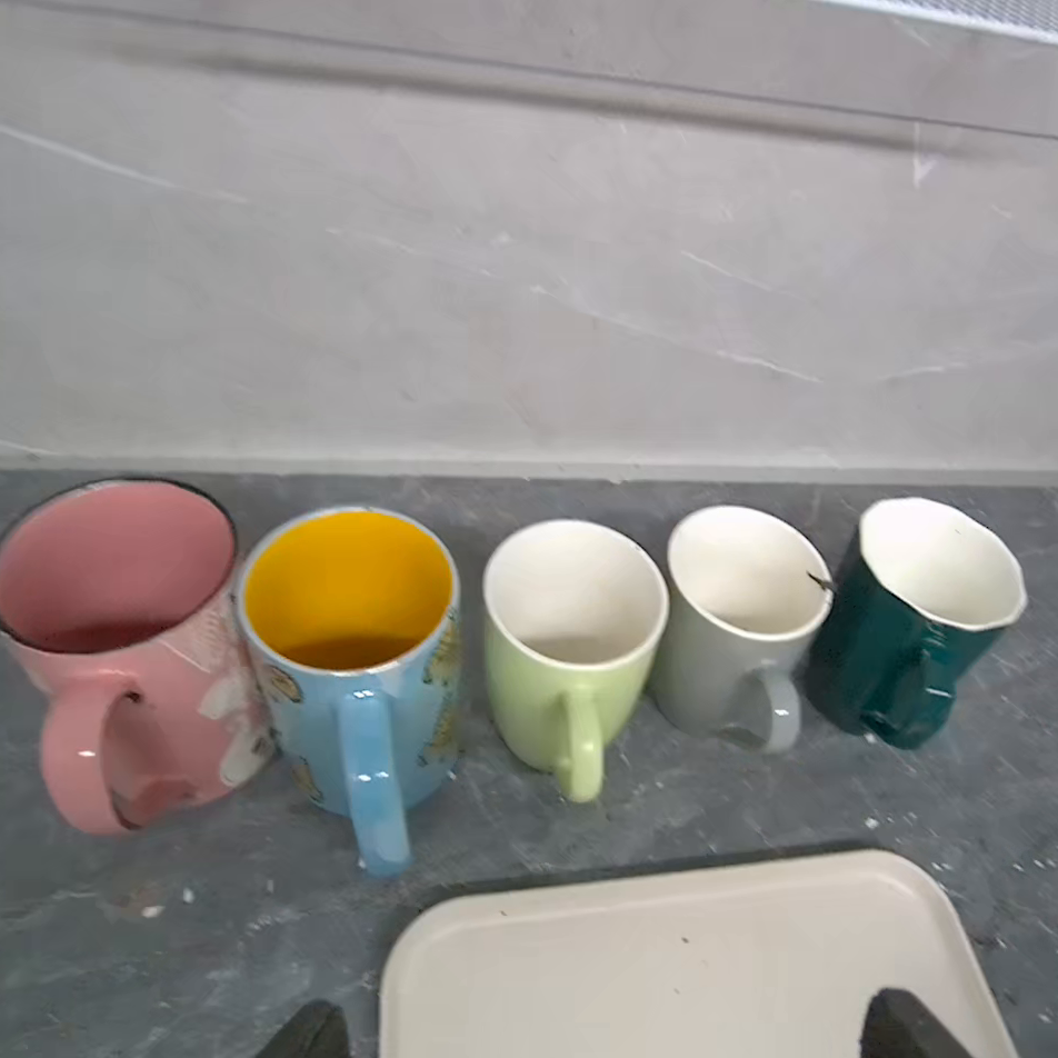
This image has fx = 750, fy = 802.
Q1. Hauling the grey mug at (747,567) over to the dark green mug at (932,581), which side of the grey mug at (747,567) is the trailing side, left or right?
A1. Left

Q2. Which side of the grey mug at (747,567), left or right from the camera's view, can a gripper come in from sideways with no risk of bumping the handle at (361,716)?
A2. Right

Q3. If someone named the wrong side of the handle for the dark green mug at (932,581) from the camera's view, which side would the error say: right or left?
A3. Left

